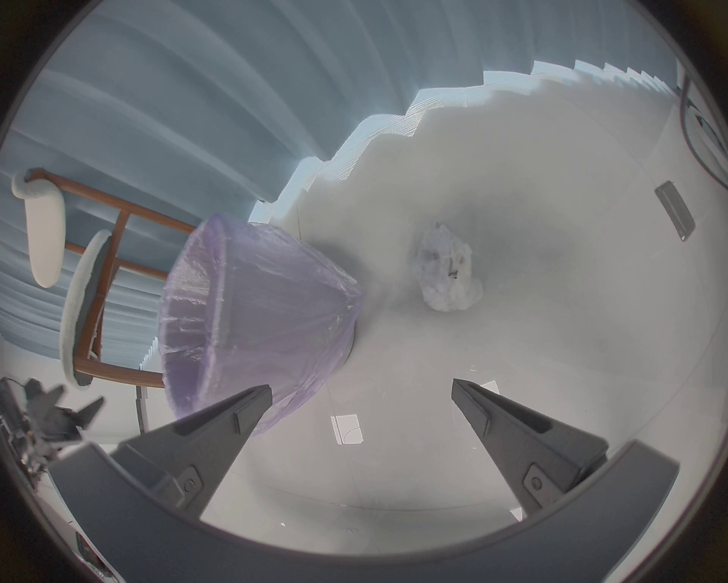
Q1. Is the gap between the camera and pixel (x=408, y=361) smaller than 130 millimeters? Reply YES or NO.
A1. NO

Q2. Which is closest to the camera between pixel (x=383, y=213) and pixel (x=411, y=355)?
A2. Pixel (x=411, y=355)

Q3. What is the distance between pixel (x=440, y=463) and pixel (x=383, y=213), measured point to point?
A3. 448 millimeters

